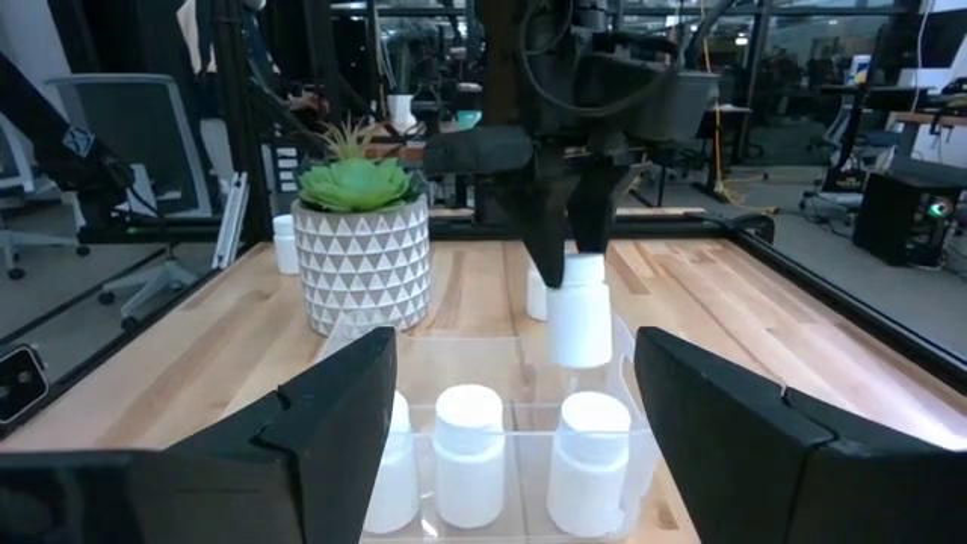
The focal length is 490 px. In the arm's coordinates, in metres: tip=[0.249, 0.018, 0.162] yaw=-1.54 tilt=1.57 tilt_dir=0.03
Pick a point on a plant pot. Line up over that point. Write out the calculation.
Plant pot: at (364, 250)
Where the gripper would land: below the image
Gap right in the image ≈ -0.117 m
Gap up in the image ≈ 0.323 m
Image right, in the arm's axes = (cos(yaw), sin(yaw)) = (cos(-1.54), sin(-1.54)) = (0.031, -1.000)
Image up, in the arm's axes = (-sin(yaw), cos(yaw)) = (1.000, 0.031)
Move = gap right × image right + gap up × image up = -0.117 × (0.031, -1.000) + 0.323 × (1.000, 0.031) = (0.319, 0.127) m
New position = tip + move = (0.249, 0.018) + (0.319, 0.127) = (0.568, 0.145) m
Length of the move = √(0.319² + 0.127²) = 0.343 m
Lined up to begin with (within 0.02 m)? 0.343 ≥ 0.02, so no
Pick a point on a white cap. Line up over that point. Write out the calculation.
White cap: at (596, 416)
Where the gripper would land: below the image
Gap right in the image ≈ 0.042 m
Gap up in the image ≈ 0.112 m
Image right, in the arm's axes = (cos(yaw), sin(yaw)) = (cos(-1.54), sin(-1.54)) = (0.031, -1.000)
Image up, in the arm's axes = (-sin(yaw), cos(yaw)) = (1.000, 0.031)
Move = gap right × image right + gap up × image up = 0.042 × (0.031, -1.000) + 0.112 × (1.000, 0.031) = (0.113, -0.039) m
New position = tip + move = (0.249, 0.018) + (0.113, -0.039) = (0.362, -0.021) m
Length of the move = √(0.113² + (-0.039)²) = 0.120 m
Lined up to begin with (within 0.02 m)? 0.120 ≥ 0.02, so no
